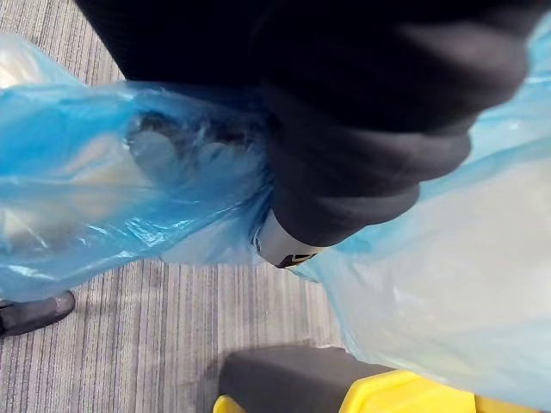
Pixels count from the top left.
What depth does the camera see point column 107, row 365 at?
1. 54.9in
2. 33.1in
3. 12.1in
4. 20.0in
4.
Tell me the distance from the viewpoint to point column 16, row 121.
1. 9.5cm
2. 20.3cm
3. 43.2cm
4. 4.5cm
1.
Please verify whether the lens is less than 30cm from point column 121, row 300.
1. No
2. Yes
1.
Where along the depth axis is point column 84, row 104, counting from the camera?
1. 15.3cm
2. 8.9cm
2.
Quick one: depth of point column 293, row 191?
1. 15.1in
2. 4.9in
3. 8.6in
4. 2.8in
4.
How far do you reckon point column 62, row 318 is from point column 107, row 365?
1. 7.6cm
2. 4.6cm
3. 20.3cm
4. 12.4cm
4.
